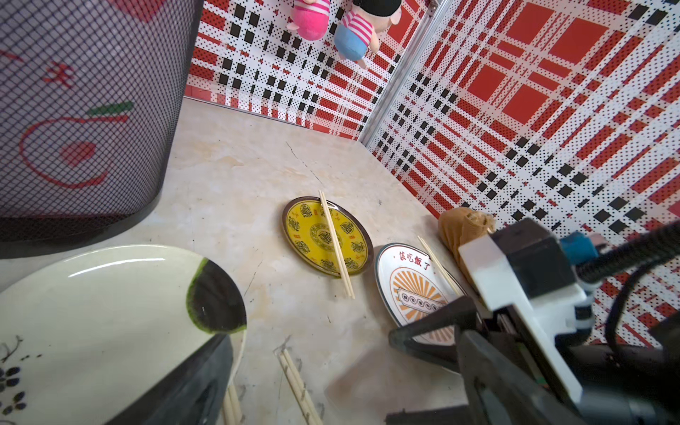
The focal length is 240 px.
Q: Should the TCP slide left or right to align with the round yellow plate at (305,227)?
A: Left.
Q: How far ahead, along the approach direction, is the round yellow plate from the gripper fingers?
A: 0.248 m.
